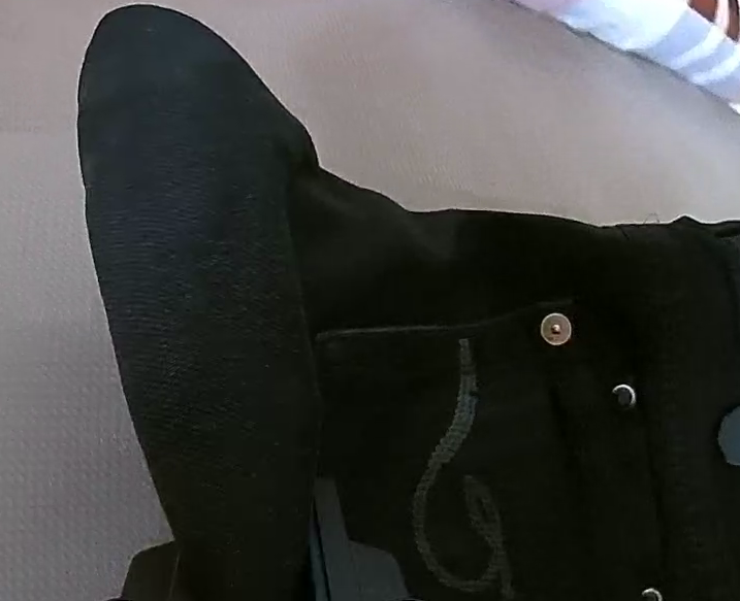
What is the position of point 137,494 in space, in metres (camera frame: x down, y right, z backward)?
(0.059, -0.069, -0.177)

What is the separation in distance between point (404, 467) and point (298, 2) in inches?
11.80

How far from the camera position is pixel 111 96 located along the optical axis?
0.367ft

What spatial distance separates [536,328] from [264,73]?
19.7 cm

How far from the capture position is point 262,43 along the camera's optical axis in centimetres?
31.6

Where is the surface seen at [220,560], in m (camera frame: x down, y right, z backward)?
(0.037, -0.021, -0.084)

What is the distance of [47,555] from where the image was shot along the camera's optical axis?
6.10 inches

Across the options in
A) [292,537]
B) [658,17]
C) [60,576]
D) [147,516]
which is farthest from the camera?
[658,17]

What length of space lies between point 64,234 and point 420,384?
0.449 ft

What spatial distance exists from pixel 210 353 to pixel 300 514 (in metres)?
0.029

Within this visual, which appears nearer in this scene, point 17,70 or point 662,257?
point 662,257

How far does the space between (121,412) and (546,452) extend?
131 mm

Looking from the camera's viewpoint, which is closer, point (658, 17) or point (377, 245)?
point (377, 245)

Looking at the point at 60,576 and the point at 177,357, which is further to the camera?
the point at 60,576

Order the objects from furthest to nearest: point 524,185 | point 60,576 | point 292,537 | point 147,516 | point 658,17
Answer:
point 658,17, point 524,185, point 147,516, point 60,576, point 292,537

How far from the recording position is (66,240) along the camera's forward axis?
20.8 centimetres

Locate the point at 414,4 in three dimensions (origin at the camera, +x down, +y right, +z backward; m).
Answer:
(-0.207, 0.037, -0.414)

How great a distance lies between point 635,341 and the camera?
0.601 ft

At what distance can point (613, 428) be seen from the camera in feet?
0.593

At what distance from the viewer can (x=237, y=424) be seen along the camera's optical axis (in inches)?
3.66

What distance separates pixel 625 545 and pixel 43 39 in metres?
0.312

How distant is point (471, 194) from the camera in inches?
12.71

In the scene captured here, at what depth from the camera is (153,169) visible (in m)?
0.107
